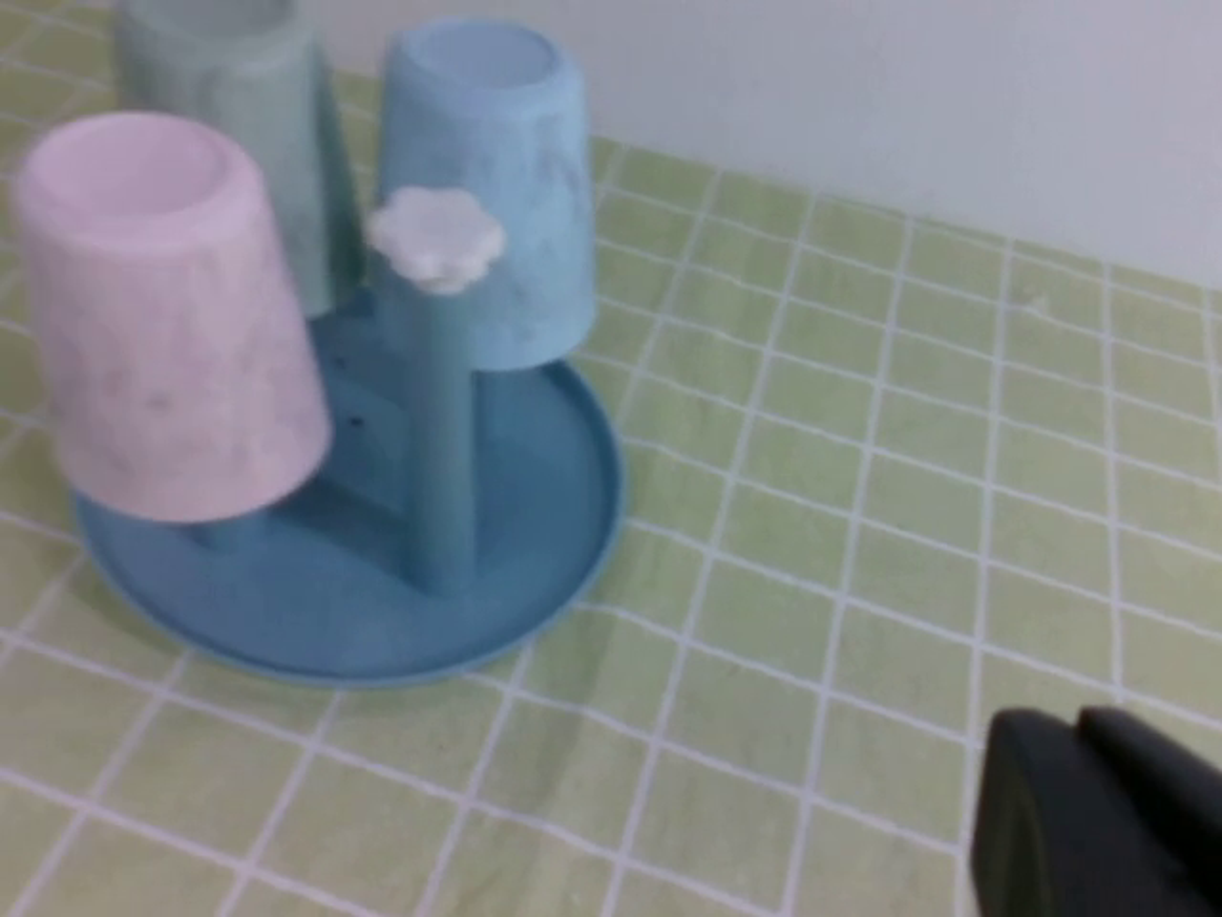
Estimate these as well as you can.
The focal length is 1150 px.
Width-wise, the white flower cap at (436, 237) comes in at 3 centimeters.
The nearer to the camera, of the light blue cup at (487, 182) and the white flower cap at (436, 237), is the white flower cap.
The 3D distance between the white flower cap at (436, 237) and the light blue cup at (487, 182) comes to 5 centimeters.
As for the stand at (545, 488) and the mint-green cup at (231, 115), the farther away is the stand.
